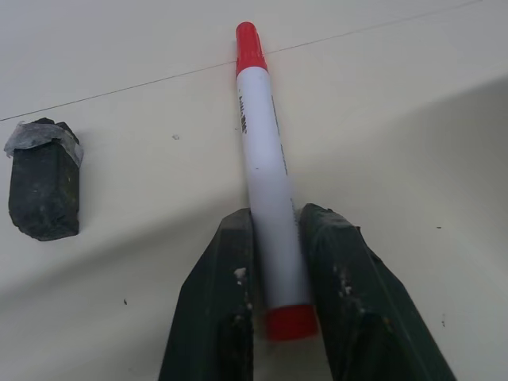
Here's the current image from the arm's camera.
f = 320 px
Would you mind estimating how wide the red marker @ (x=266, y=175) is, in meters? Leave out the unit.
0.014
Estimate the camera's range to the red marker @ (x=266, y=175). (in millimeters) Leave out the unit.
104
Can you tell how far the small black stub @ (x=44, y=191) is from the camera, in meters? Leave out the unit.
0.092
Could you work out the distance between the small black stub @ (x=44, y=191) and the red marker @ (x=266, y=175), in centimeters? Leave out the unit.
6.7
